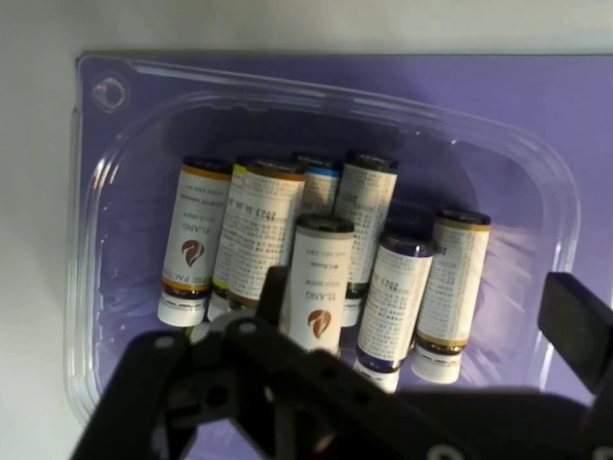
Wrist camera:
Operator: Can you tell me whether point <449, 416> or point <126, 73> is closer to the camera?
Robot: point <449, 416>
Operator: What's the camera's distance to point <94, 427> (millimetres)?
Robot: 84
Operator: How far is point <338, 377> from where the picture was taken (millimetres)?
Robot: 90
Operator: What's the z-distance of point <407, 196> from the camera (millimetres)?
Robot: 221
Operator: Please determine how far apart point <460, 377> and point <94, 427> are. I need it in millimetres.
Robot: 184
